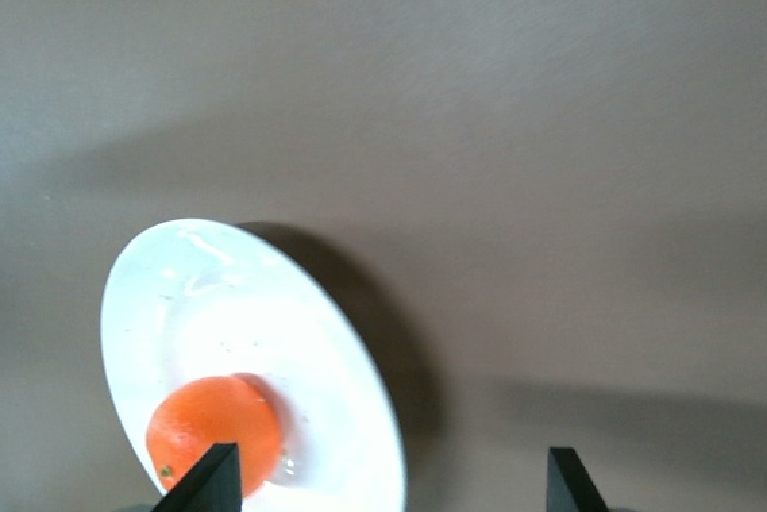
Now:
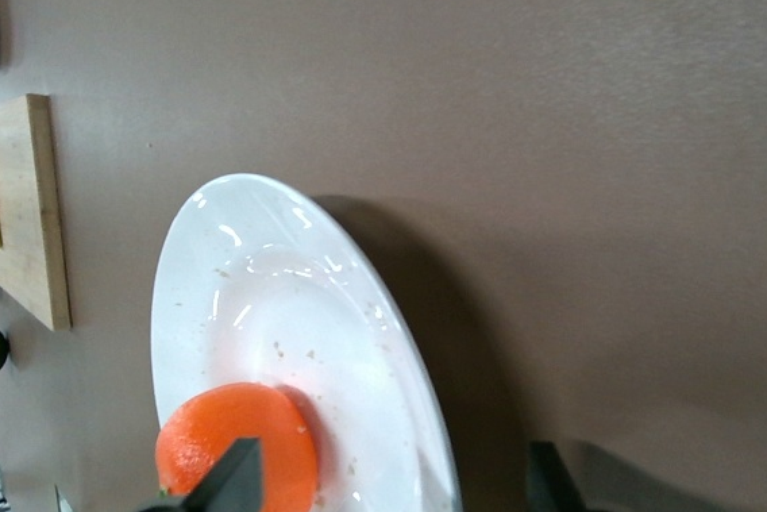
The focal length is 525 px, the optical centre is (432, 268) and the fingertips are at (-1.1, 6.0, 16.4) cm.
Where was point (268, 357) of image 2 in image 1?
[217, 354]
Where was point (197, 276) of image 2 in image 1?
[143, 304]
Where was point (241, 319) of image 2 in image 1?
[188, 329]
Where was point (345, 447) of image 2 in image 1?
[296, 404]
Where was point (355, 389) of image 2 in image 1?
[303, 362]
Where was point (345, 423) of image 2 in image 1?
[294, 388]
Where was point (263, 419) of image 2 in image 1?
[231, 398]
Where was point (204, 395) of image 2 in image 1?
[177, 392]
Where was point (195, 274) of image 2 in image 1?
[140, 303]
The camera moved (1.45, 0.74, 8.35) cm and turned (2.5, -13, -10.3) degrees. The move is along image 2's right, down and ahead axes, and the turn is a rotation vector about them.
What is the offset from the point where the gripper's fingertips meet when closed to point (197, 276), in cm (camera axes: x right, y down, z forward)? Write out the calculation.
Match in image 1: (143, 304)
Lens distortion: small
Corrected for the turn = (143, 304) rotated by (-2.5, 13, 10.3) degrees = (279, 285)
Shift in x = 279 - 197 = 82 px
Pixels from centre = 279 - 432 = -153 px
Depth = (focal length * move right - pixels from centre * move ahead) / shift = (525 * 1.45 - (-153) * 8.35) / 82 = (761.25 - (-1277.55)) / 82 = 2038.8 / 82 = 24.9 cm
Right of the camera = (x - centre x) * depth / focal length = (197 - 432) * 24.9 / 525 = -11.1 cm
Down from the camera = (y - centre y) * depth / focal length = (276 - 268) * 24.9 / 525 = 0.4 cm
Offset = (right, down, depth) - fingertips = (-11.1, 0.4, 24.9) - (-1.1, 6.0, 16.4) = (-10.0, -5.6, 8.5) cm
If I closed now, would that point be between the fingertips? no
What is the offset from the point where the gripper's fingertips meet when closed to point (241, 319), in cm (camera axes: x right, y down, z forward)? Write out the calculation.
Match in image 1: (188, 329)
Lens distortion: small
Corrected for the turn = (188, 329) rotated by (-2.5, 13, 10.3) degrees = (312, 315)
Shift in x = 312 - 241 = 71 px
Pixels from centre = 312 - 432 = -120 px
Depth = (focal length * move right - pixels from centre * move ahead) / shift = (525 * 1.45 - (-120) * 8.35) / 71 = (761.25 - (-1002)) / 71 = 1763.25 / 71 = 24.8 cm
Right of the camera = (x - centre x) * depth / focal length = (241 - 432) * 24.8 / 525 = -9.0 cm
Down from the camera = (y - centre y) * depth / focal length = (319 - 268) * 24.8 / 525 = 2.4 cm
Offset = (right, down, depth) - fingertips = (-9.0, 2.4, 24.8) - (-1.1, 6.0, 16.4) = (-7.9, -3.6, 8.4) cm
If I closed now, would that point be between the fingertips? no
